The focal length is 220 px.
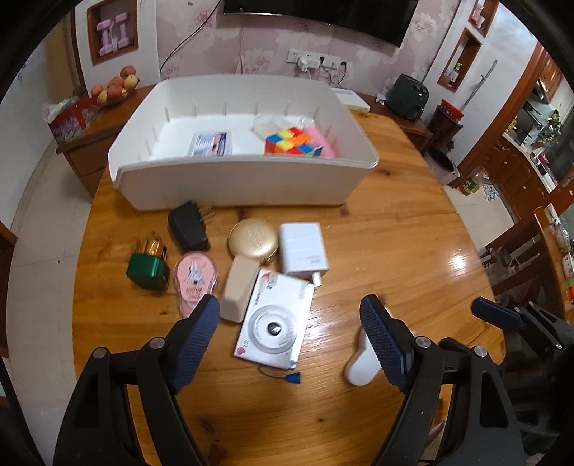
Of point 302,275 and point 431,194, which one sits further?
point 431,194

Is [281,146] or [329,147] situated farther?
[329,147]

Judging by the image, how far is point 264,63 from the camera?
3.099ft

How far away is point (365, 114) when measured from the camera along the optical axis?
0.462 m

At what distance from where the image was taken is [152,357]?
61 mm

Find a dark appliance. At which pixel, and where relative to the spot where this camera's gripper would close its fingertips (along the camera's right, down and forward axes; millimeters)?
(409, 95), offset (772, -947, 888)

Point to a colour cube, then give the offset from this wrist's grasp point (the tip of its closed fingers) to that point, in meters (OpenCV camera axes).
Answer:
[292,142], offset (0.007, -0.157, 0.127)

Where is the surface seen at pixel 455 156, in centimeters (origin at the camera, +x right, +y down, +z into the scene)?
(144.3, -71.2, 139.7)

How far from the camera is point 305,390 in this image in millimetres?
175

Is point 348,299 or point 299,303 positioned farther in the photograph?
point 348,299

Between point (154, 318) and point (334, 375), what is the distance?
0.617ft

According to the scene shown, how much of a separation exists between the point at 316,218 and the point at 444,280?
0.217 meters

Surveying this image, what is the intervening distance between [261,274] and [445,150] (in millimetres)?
1917

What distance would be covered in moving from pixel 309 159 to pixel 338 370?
0.211m

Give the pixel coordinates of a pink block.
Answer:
[328,150]

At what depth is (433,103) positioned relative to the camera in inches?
47.64

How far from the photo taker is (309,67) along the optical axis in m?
1.018

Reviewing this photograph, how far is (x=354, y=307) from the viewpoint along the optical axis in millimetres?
225

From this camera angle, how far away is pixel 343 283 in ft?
0.779

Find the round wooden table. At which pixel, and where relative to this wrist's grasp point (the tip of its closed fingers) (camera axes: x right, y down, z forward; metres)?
[395,251], offset (0.145, -0.018, 0.141)

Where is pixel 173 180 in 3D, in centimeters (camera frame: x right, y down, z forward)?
(-11.6, -5.9, 19.7)

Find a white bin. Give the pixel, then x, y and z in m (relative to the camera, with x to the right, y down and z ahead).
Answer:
(230, 186), at (-0.061, -0.055, 0.222)

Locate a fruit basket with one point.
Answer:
(115,88)
